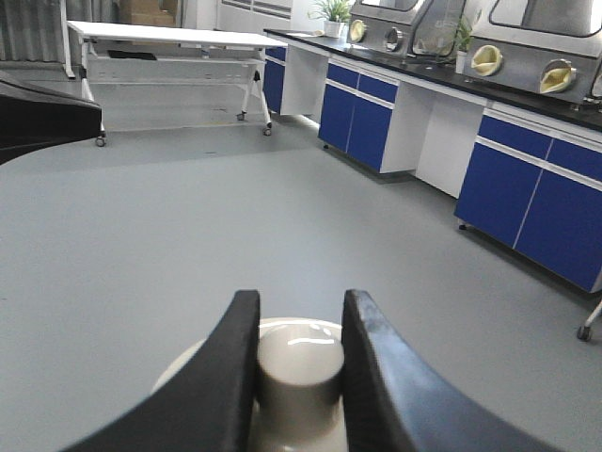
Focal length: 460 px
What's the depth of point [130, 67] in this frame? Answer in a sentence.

It's roughly 3.27 m from the lens.

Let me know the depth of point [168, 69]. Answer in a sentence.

I'd estimate 3.44 m.

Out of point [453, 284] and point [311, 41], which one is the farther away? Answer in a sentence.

That's point [311, 41].

